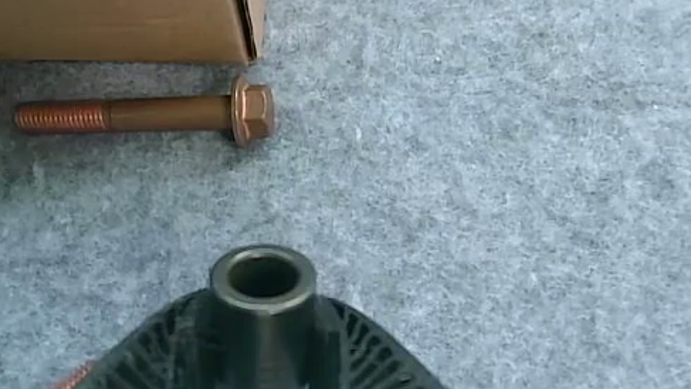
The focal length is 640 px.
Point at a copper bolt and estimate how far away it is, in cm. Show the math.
Position in the image: (244, 111)
Endpoints: (16, 111), (273, 111)
Size in the image = 273 - 16 = 257 px
Actual size ≈ 7.2 cm
Depth = focal length · actual size / size in the image = 640 · 7.2 / 257 = 17.9 cm
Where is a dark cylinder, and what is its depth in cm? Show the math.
Position in the image: (263, 284)
Endpoints: (223, 346), (307, 346)
Size in the image = 307 - 223 = 84 px
Actual size ≈ 1.5 cm
Depth = focal length · actual size / size in the image = 640 · 1.5 / 84 = 11.4 cm
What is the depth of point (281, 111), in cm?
19.4
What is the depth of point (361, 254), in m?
0.179
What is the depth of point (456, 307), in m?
0.174
